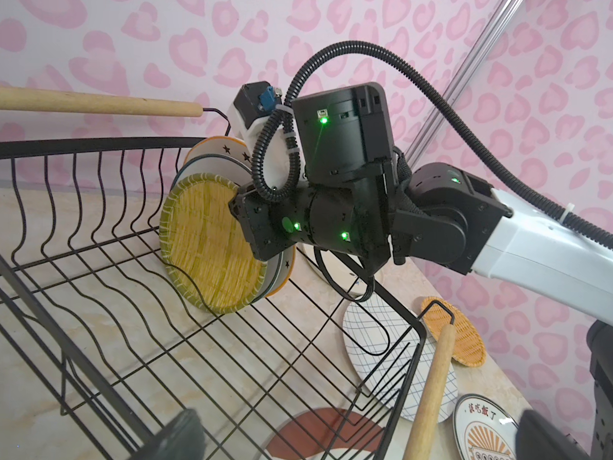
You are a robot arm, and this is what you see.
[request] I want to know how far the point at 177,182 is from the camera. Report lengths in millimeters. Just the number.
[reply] 485
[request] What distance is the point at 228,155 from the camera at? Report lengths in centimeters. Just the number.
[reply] 45.0
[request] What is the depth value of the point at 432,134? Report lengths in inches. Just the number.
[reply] 35.5
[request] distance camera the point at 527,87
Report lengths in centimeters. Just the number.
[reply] 72.6
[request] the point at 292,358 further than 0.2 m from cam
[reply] Yep
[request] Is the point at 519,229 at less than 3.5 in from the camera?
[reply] Nope
